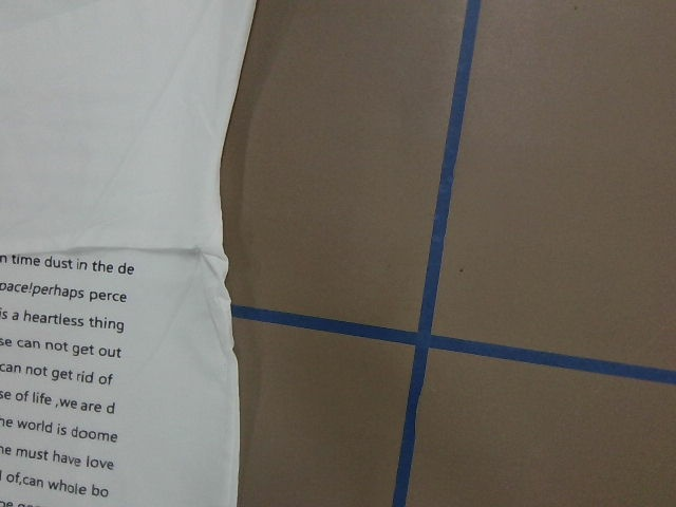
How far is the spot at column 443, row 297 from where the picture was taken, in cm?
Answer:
37.2 centimeters or so.
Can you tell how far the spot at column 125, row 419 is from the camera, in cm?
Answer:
Looks like 38.9 centimeters.
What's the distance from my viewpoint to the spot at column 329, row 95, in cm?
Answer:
About 38.2 centimeters.
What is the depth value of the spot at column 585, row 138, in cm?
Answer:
Its depth is about 36.5 centimeters.
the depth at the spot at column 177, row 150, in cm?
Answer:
38.8 centimeters, roughly.
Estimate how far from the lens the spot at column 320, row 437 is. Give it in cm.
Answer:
Somewhere near 37.9 centimeters.
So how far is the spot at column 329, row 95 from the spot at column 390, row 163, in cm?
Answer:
Estimated: 7.2 centimeters.
